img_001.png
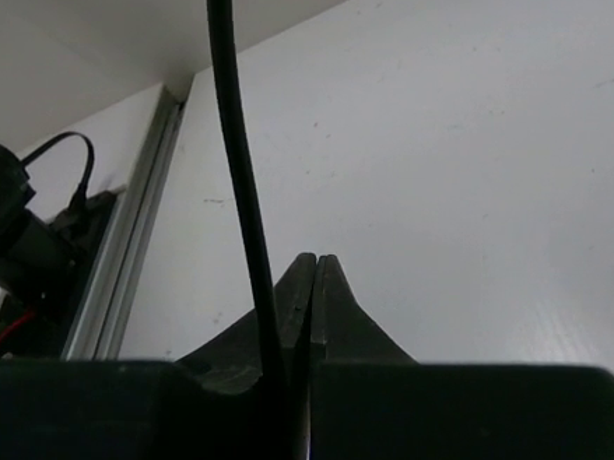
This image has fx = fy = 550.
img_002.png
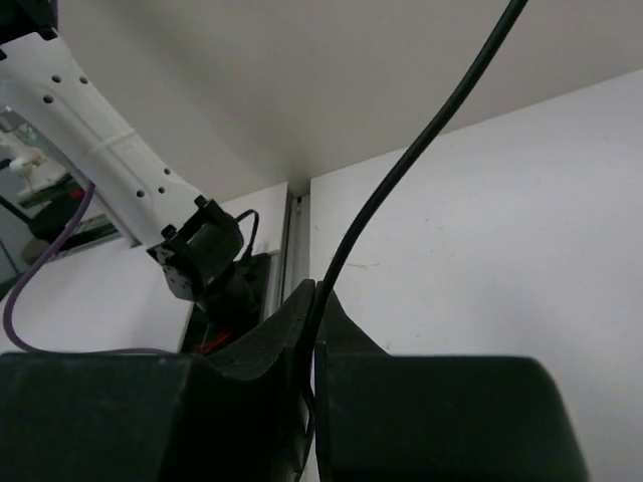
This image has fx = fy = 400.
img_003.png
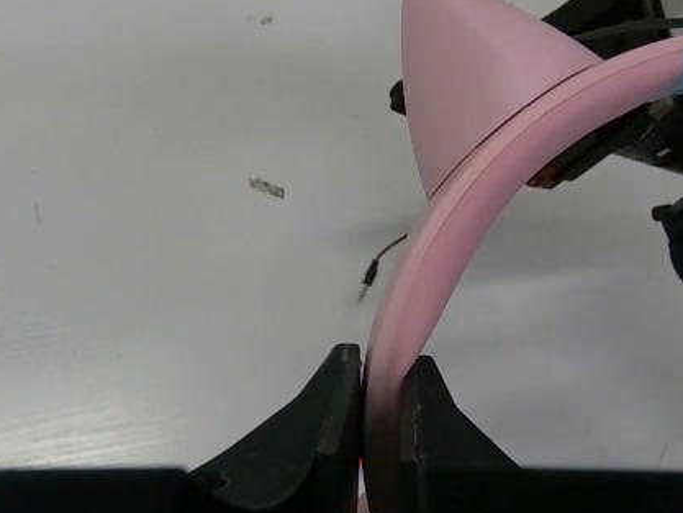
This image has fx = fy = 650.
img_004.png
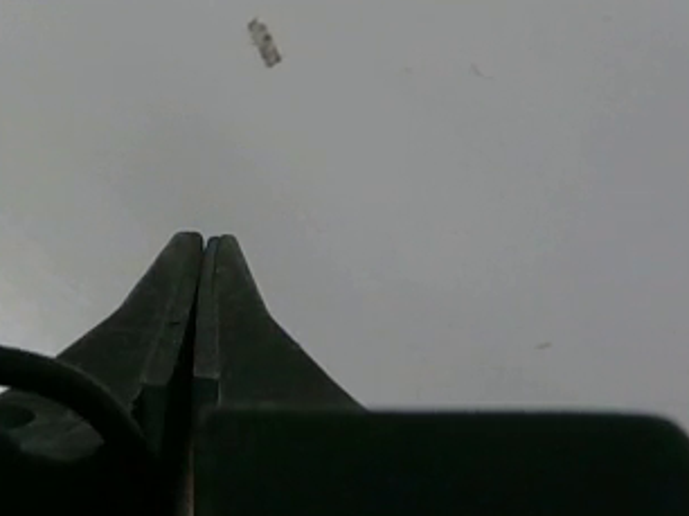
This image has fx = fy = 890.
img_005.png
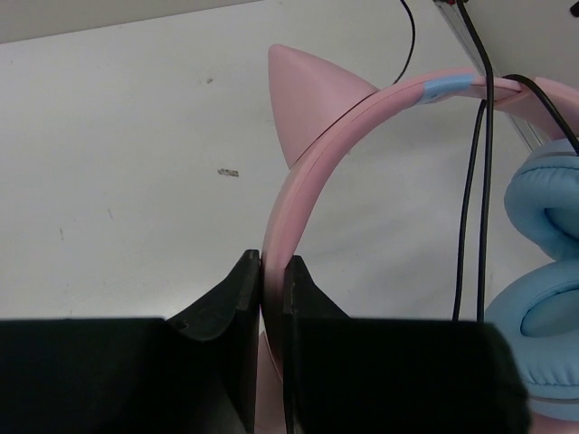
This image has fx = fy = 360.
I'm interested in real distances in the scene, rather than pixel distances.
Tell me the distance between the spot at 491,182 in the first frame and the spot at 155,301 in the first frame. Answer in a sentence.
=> That's roughly 0.26 meters.
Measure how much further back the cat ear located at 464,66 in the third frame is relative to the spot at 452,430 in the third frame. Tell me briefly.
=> Looks like 0.04 meters.
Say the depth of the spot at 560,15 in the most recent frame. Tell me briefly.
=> Roughly 0.64 meters.
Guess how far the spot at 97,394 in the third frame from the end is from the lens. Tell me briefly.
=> 0.48 meters or so.
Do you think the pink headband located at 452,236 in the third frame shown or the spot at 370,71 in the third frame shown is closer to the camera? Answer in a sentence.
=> The closer one is the pink headband located at 452,236 in the third frame shown.
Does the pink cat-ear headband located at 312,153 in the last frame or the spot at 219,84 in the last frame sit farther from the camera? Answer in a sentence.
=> The spot at 219,84 in the last frame is further.
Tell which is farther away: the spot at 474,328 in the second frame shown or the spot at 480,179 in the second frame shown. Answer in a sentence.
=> The spot at 480,179 in the second frame shown is further away.
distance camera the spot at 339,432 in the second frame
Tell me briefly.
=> Roughly 0.03 meters from the viewpoint.
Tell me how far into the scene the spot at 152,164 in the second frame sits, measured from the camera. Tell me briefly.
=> Roughly 0.37 meters.
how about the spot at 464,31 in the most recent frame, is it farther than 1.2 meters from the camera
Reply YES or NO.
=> NO.
